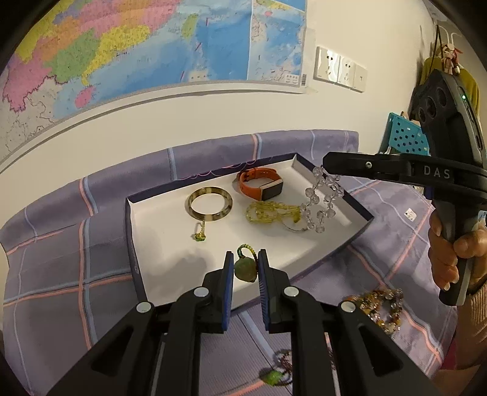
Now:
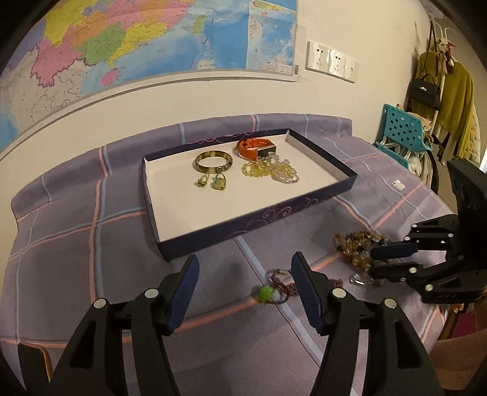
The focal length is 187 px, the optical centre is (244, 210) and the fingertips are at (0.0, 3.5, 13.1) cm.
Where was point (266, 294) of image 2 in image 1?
[275, 377]
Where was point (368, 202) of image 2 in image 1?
[381, 246]
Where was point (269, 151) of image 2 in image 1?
[276, 190]
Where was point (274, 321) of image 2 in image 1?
out of view
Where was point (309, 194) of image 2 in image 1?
[325, 257]
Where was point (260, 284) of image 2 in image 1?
[268, 367]
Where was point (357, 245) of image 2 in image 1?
[370, 309]
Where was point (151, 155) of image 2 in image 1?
[136, 195]
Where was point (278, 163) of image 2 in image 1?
[286, 206]
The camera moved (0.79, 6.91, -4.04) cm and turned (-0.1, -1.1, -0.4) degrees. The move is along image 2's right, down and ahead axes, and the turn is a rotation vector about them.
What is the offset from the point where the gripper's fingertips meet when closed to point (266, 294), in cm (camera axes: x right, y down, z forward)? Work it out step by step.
Same point in image 1: (275, 377)
Lens distortion: too large to triangulate
Estimated depth ≈ 14.9 cm
Right of the camera ≈ 1.9 cm
Down from the camera ≈ 7.3 cm
From the fingertips = (right, down, depth) − fingertips = (1.9, 7.3, 14.9) − (0.0, 3.5, 13.1) = (1.9, 3.8, 1.8) cm
If I closed now, would that point be between the fingertips? no
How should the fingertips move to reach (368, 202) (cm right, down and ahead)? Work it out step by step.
Same point in image 1: (381, 246)
Lens distortion: too large to triangulate
Estimated depth ≈ 25.8 cm
Right of the camera ≈ 20.4 cm
Down from the camera ≈ -1.2 cm
From the fingertips = (right, down, depth) − fingertips = (20.4, -1.2, 25.8) − (0.0, 3.5, 13.1) = (20.4, -4.7, 12.7) cm
If I closed now, would that point be between the fingertips? no
